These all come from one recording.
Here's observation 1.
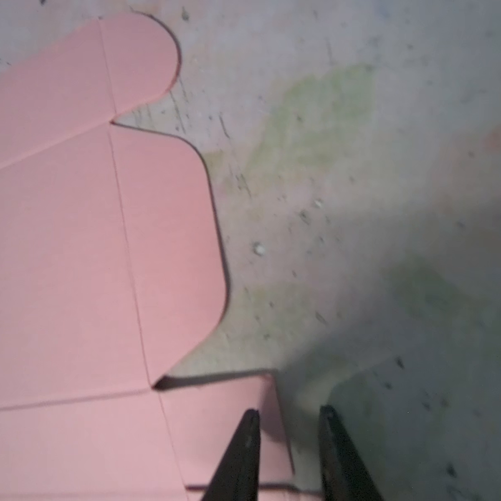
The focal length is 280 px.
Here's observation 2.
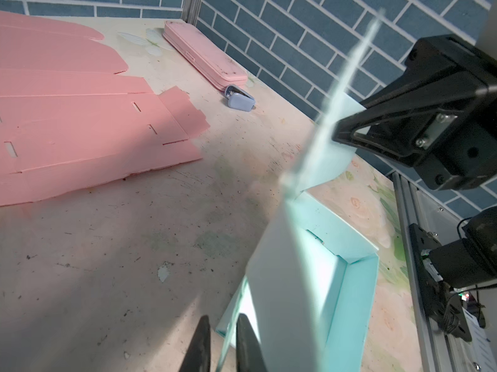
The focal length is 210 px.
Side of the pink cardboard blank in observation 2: left.
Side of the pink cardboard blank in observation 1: left.
